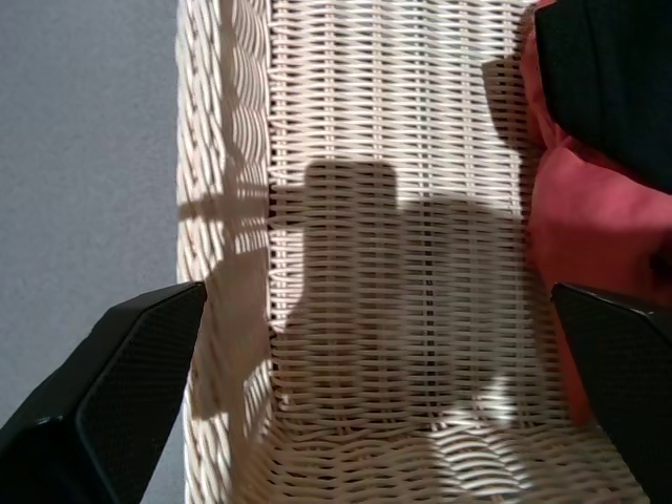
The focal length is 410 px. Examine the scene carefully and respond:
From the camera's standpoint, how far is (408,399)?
0.727 ft

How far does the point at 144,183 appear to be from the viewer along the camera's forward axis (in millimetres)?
578

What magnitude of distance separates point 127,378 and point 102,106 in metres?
0.623

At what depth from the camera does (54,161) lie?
1.901 feet

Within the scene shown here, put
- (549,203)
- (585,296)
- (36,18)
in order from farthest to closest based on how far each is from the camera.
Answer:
1. (36,18)
2. (549,203)
3. (585,296)

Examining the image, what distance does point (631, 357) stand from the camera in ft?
0.260

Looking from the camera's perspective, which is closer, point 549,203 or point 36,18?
point 549,203

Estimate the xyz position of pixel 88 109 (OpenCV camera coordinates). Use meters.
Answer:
(-0.343, -0.206, 0.577)

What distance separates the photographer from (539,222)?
21.0cm

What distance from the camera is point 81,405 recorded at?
0.062 m

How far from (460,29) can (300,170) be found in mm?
118

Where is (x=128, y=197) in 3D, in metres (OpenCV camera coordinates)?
(-0.286, -0.081, 0.579)

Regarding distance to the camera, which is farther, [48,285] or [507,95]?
[48,285]

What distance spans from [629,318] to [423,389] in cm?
15.5

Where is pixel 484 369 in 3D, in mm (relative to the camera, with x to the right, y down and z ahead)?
(84, 62, 224)

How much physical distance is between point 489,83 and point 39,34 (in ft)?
2.125

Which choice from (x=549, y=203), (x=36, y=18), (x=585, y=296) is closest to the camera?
(x=585, y=296)

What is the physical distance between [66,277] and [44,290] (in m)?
0.037

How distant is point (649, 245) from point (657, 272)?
1.4 centimetres

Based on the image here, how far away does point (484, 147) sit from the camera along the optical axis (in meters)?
0.226

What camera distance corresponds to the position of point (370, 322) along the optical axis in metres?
0.223

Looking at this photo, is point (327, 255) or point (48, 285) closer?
point (327, 255)

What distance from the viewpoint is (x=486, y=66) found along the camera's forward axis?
226 millimetres
